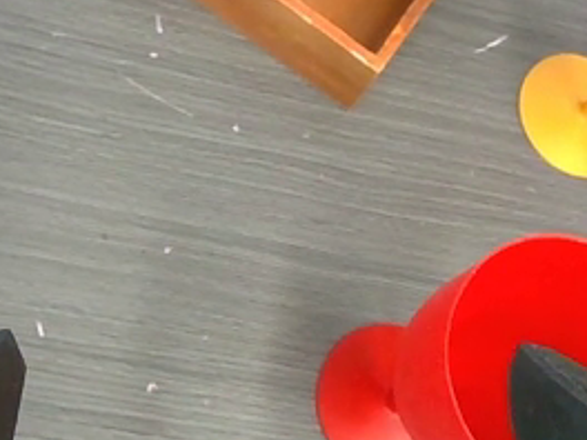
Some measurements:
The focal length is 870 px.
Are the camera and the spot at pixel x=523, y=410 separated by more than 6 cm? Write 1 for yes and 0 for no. 1
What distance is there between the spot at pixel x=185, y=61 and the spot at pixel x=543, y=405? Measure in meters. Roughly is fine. Approx. 0.35 m
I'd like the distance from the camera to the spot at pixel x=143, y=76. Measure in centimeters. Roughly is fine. Approx. 44 cm
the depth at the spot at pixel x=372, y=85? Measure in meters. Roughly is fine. Approx. 0.47 m
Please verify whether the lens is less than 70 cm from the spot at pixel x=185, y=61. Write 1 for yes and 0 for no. 1
